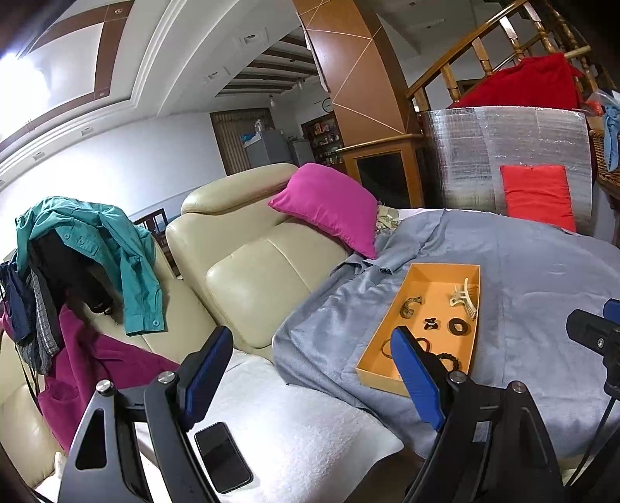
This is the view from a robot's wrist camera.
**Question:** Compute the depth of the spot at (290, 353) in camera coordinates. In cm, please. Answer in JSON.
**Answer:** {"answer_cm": 56.0}

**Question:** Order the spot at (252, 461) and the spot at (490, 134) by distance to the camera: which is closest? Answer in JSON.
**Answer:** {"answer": "spot at (252, 461)"}

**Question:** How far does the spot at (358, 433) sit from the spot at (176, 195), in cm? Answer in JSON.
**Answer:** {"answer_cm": 421.0}

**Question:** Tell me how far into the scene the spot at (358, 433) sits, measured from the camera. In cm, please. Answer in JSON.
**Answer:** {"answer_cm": 35.2}

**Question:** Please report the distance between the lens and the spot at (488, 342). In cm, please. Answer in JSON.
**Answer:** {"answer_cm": 36.1}

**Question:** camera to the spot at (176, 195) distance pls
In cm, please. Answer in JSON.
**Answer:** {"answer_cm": 349.1}

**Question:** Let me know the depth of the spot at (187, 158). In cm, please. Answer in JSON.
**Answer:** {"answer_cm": 354.7}

